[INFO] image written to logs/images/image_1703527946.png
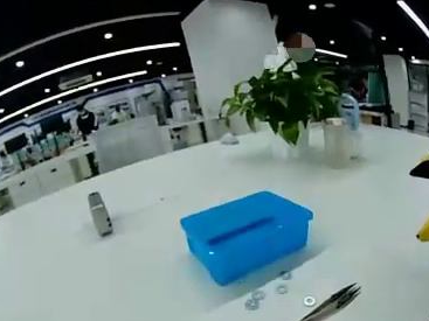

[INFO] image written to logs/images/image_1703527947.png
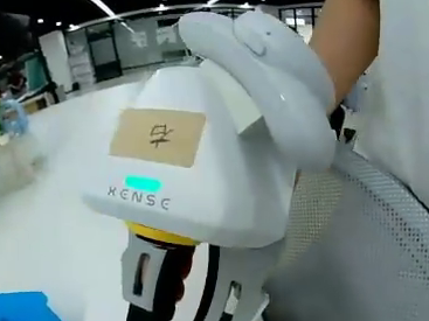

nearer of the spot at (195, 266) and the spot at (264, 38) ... the spot at (264, 38)
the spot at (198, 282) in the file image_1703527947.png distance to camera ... 0.8 feet
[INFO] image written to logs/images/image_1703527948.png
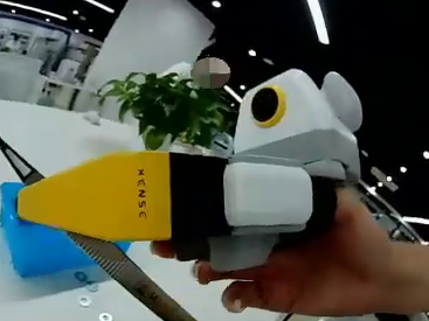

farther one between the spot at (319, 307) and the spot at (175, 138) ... the spot at (175, 138)
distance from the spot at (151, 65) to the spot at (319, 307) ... 10.8 feet
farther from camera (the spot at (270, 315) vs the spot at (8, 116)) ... the spot at (8, 116)
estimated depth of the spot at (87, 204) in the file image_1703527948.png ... 0.2 feet
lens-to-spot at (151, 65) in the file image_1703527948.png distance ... 9.9 feet
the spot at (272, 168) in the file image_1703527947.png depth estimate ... 0.2 feet
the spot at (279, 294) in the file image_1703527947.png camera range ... 0.8 feet
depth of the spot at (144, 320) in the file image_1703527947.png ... 0.4 feet
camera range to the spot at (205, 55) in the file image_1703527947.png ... 0.2 feet
